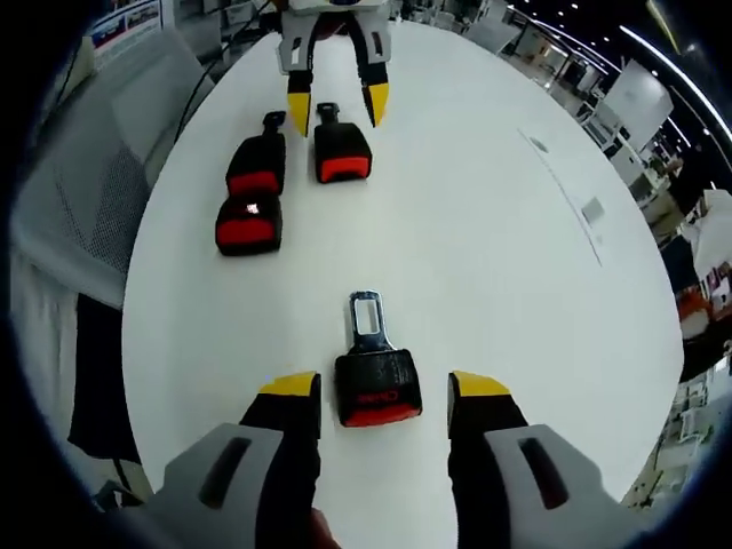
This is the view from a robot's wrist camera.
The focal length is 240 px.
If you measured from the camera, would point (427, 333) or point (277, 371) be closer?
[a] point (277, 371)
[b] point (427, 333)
a
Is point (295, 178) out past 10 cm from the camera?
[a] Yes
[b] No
a
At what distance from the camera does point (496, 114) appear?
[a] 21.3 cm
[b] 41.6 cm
b
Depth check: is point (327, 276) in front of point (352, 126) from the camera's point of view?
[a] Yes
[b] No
a
